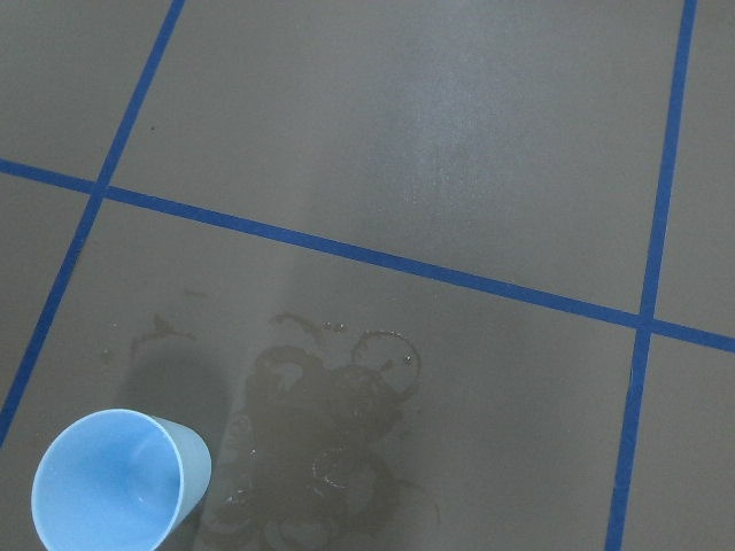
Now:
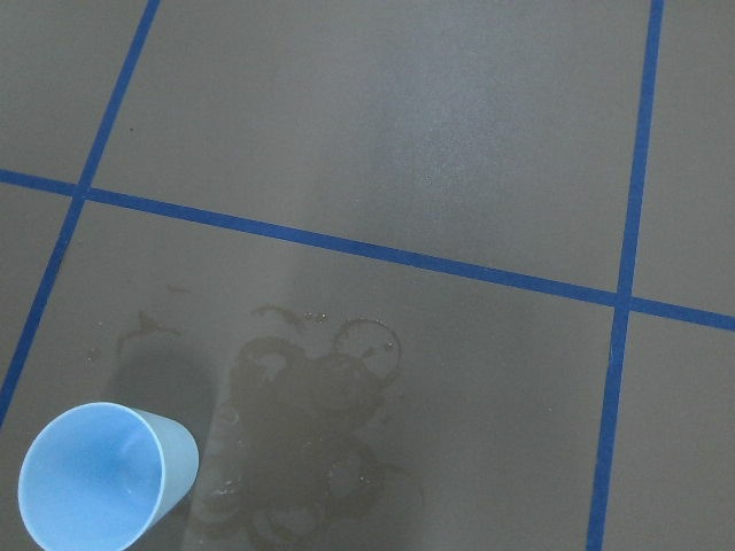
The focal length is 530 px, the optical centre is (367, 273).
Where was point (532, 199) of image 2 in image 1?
[556, 216]
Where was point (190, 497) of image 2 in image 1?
[201, 506]
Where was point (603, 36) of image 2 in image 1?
[632, 54]
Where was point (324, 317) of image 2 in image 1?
[343, 327]
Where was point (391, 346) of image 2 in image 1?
[409, 359]
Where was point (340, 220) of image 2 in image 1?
[362, 230]
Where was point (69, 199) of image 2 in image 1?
[87, 196]
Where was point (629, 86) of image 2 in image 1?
[657, 106]
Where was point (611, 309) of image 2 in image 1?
[633, 331]
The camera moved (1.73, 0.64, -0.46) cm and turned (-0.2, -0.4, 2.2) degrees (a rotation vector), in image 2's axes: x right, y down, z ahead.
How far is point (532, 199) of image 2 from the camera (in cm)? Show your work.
Match in image 1: (556, 216)
Lens distortion: small
Corrected for the turn = (556, 216) rotated by (0.2, 0.4, -2.2) degrees = (558, 207)
Parallax in x = 558 − 532 = 26 px
Pixels from centre = 558 − 367 = 191 px
Depth = (focal length × move right − pixels from centre × move ahead) ÷ parallax = (530 × 1.73 − 191 × (-0.46)) ÷ 26 = (916.9 − (-87.86)) ÷ 26 = 1004.76 ÷ 26 = 38.6 cm
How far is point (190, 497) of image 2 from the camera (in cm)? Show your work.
Match in image 1: (201, 506)
Lens distortion: small
Corrected for the turn = (201, 506) rotated by (0.2, 0.4, -2.2) degrees = (214, 509)
Parallax in x = 214 − 190 = 24 px
Pixels from centre = 214 − 367 = -153 px
Depth = (focal length × move right − pixels from centre × move ahead) ÷ parallax = (530 × 1.73 − (-153) × (-0.46)) ÷ 24 = (916.9 − 70.38) ÷ 24 = 846.52 ÷ 24 = 35.3 cm
